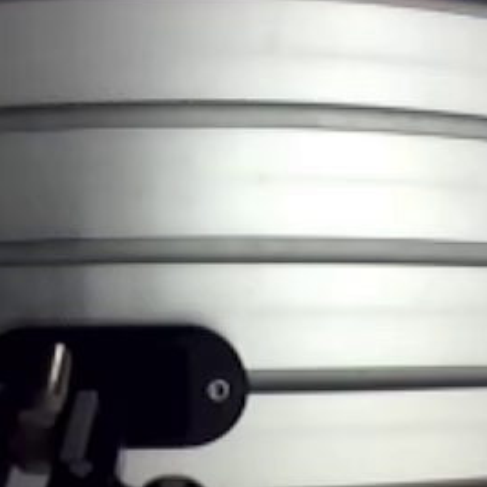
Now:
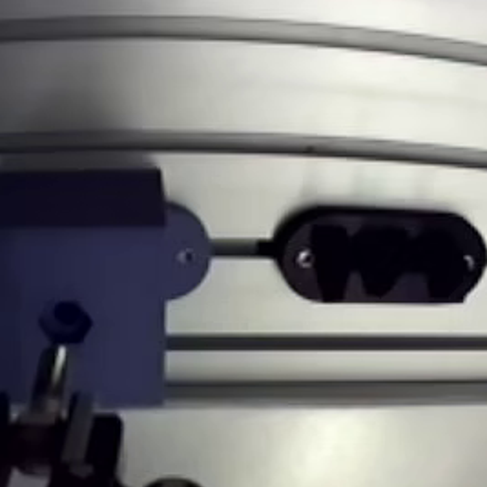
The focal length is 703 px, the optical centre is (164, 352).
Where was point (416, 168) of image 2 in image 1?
[137, 271]
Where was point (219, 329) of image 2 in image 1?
out of view
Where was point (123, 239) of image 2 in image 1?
out of view
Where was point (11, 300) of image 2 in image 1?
out of view
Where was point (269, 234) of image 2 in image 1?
out of view
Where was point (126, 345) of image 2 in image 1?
out of view
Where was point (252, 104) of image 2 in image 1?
out of view
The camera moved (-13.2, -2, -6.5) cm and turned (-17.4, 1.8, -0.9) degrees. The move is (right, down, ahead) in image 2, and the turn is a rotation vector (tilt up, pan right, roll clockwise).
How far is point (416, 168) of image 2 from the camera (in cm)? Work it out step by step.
In image 1: (137, 271)
Lens distortion: too large to triangulate
Depth by eye ≈ 29.8 cm
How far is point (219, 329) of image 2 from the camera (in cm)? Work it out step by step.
In image 1: out of view, so can't triangulate
Depth by eye ≈ 34.0 cm
